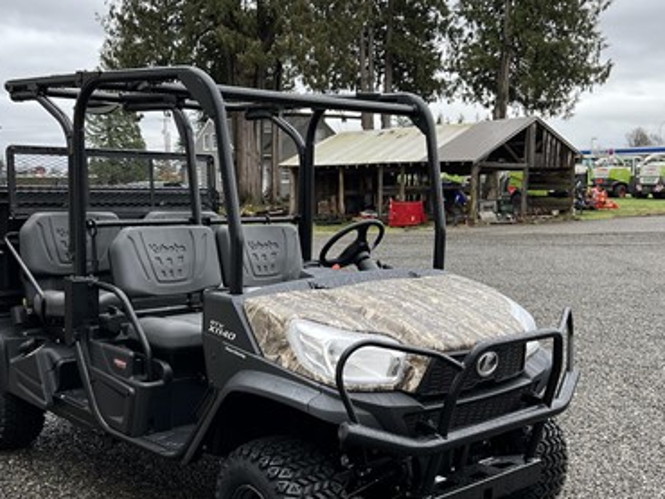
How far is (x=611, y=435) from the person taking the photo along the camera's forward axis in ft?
15.8

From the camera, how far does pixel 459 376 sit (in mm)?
2477

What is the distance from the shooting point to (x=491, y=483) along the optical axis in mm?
2767

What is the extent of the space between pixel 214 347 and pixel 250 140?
1010 inches

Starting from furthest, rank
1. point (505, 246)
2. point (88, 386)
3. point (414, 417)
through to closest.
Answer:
point (505, 246) > point (88, 386) > point (414, 417)

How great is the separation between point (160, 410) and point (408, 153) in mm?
21034

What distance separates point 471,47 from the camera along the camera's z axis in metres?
31.8

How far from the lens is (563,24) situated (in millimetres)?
31378

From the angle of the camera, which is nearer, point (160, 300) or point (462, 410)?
point (462, 410)

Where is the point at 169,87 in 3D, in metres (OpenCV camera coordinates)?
(-0.71, -0.71, 3.56)

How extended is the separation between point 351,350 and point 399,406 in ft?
0.96

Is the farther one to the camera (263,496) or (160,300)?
(160,300)

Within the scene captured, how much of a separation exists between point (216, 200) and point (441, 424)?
135 inches

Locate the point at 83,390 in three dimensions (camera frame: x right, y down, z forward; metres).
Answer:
(-1.21, 0.68, 3.83)

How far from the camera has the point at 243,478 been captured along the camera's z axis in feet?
9.07

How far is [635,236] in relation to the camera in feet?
69.2

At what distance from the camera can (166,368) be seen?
10.8 ft

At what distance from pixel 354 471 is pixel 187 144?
8.70 ft

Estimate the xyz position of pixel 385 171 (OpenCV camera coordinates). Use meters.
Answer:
(1.72, -2.54, 26.54)

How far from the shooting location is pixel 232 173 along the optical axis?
2901 mm

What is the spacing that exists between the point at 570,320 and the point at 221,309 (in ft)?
4.49

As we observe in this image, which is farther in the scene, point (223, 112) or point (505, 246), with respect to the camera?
point (505, 246)

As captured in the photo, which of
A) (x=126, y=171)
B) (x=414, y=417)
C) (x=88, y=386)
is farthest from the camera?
(x=126, y=171)
